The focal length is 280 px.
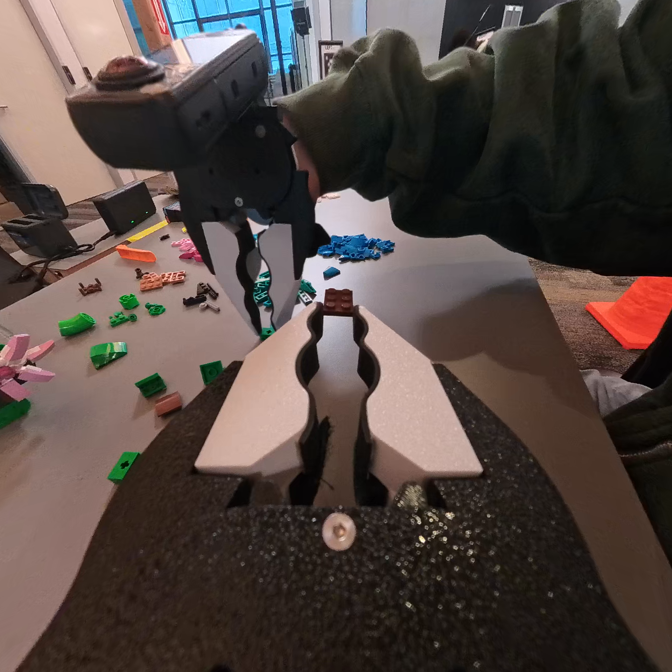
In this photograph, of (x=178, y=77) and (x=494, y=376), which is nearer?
(x=178, y=77)

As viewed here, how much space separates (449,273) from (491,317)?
0.086 meters

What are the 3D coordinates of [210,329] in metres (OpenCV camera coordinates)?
(-0.122, -0.006, 0.275)

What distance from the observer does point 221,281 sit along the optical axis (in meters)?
0.223

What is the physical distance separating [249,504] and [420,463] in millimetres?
39

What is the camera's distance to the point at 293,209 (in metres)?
0.186

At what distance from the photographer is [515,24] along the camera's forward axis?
207.5cm

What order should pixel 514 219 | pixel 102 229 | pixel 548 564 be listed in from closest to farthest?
pixel 548 564, pixel 514 219, pixel 102 229

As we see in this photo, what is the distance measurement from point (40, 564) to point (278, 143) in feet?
0.827

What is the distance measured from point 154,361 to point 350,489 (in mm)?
198

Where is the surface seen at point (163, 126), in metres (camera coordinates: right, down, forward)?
(-0.059, -0.071, 0.096)

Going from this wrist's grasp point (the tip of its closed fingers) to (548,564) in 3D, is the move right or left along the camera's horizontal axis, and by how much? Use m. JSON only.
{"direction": "right", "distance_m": 0.037}

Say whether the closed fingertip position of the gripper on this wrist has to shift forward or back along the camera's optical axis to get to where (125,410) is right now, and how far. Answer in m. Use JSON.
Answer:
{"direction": "forward", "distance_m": 0.055}

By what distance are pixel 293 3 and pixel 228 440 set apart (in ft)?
22.554

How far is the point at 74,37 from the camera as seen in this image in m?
3.091

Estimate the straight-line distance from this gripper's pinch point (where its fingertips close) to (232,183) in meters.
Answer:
0.108

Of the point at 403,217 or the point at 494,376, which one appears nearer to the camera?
the point at 494,376

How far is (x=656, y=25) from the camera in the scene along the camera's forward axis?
17.3 centimetres

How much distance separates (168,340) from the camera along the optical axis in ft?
0.872

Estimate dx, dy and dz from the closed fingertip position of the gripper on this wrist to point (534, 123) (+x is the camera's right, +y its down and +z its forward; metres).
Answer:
(0.141, -0.136, 0.049)

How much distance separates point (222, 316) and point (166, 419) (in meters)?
0.119

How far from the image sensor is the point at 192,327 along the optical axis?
279 millimetres

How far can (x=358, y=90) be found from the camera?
0.199 meters

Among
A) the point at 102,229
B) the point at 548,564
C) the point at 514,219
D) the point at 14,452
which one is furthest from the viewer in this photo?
the point at 102,229

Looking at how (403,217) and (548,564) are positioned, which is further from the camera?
(403,217)

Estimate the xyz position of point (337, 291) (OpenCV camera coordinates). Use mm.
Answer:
(1, -25, 160)

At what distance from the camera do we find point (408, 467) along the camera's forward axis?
0.065m
